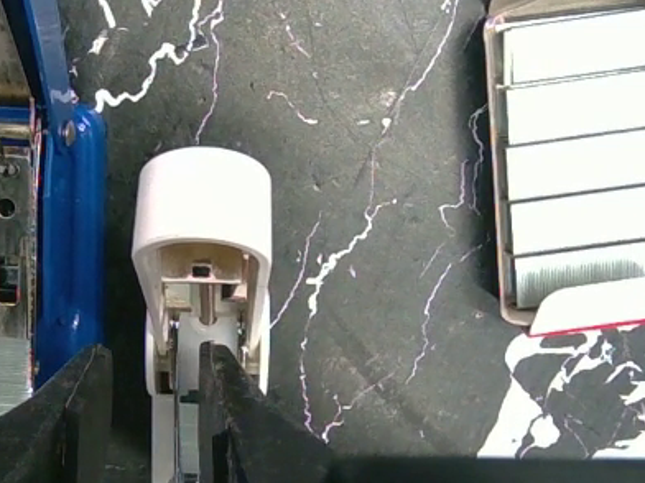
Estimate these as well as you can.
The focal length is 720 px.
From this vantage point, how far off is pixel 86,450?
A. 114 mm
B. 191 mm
A
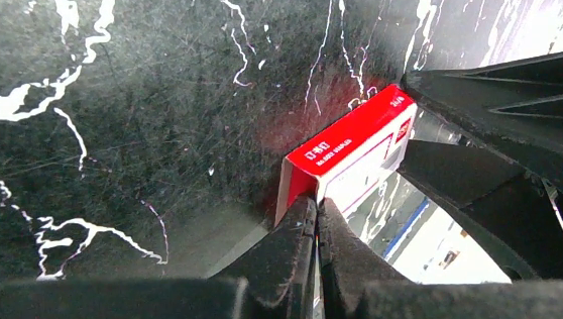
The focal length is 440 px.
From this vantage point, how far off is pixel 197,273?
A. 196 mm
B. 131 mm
B
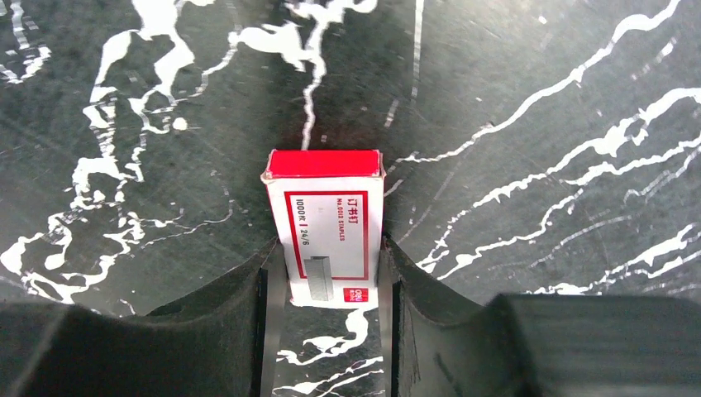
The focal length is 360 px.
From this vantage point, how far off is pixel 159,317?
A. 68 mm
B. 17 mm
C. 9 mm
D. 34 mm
A
